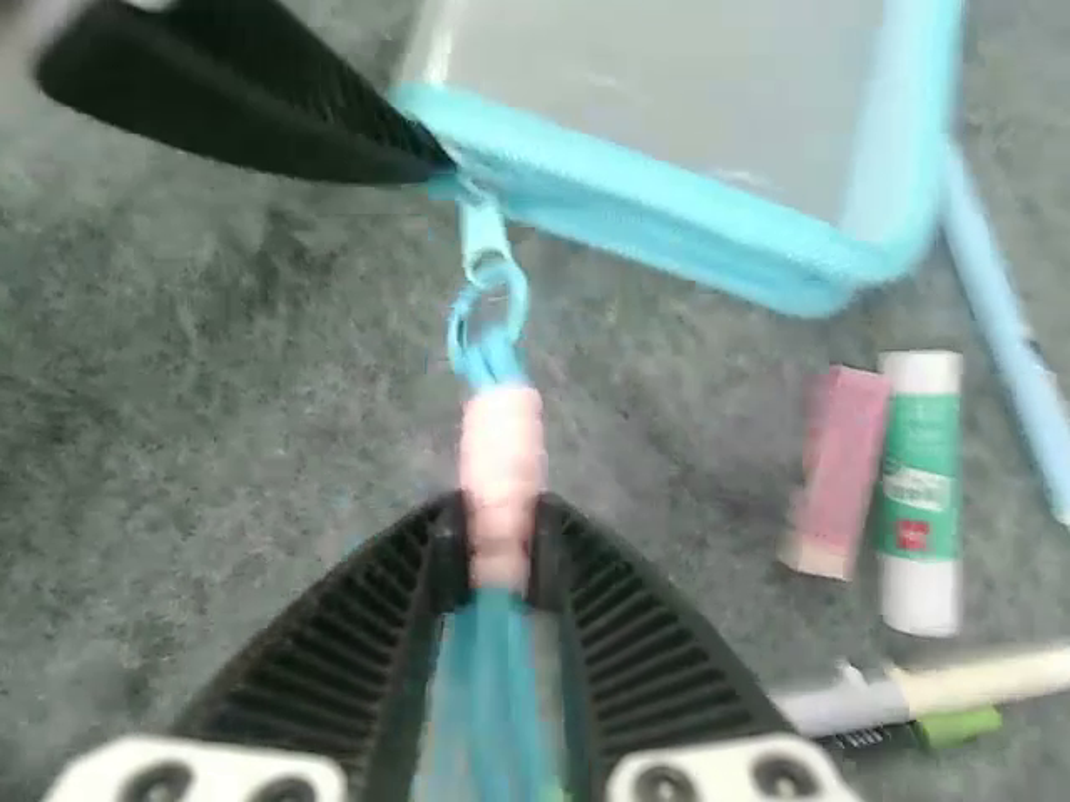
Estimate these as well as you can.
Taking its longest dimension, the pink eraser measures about two inches.
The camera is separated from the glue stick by eight inches.
